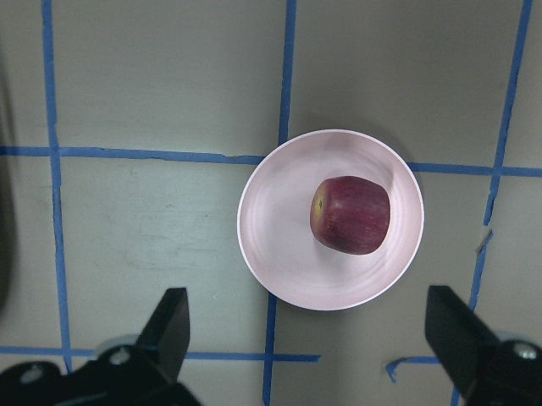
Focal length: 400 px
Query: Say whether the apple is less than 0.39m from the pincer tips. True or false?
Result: True.
